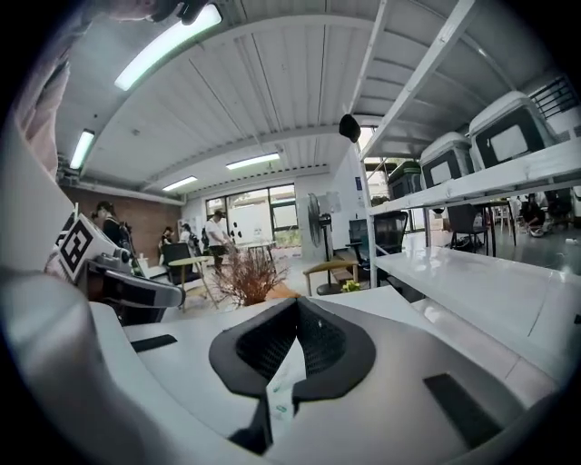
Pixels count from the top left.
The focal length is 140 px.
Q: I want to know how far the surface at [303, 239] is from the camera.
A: 3.94 metres
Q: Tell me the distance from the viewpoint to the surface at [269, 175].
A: 4.28 metres
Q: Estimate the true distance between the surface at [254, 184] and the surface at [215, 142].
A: 2.26 metres
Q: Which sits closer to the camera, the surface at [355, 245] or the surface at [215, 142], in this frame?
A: The surface at [355, 245]
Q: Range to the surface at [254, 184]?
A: 4.52 metres
